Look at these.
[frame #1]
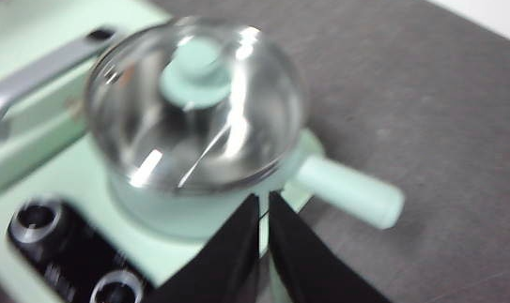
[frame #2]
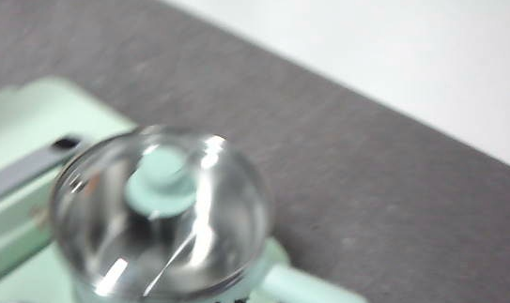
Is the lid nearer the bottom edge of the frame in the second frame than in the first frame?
yes
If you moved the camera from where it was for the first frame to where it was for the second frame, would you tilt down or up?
up
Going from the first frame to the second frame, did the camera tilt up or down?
up
